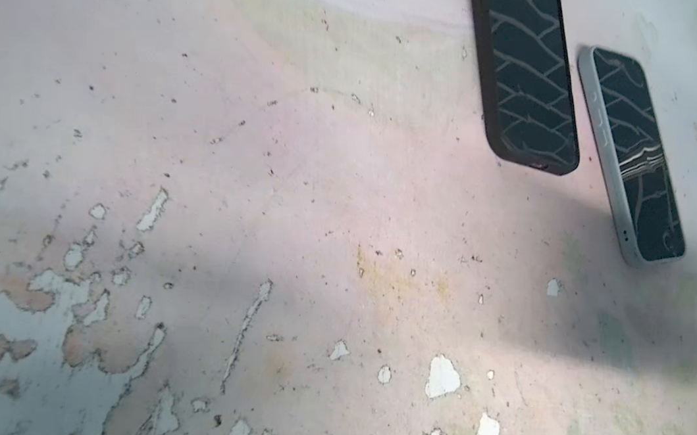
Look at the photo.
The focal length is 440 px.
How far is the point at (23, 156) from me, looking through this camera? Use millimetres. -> 146
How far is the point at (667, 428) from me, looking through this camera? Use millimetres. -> 266
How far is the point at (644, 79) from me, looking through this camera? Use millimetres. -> 355
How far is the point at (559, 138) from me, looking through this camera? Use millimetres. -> 281
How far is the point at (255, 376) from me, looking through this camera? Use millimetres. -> 154
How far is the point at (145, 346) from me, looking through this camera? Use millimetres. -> 142
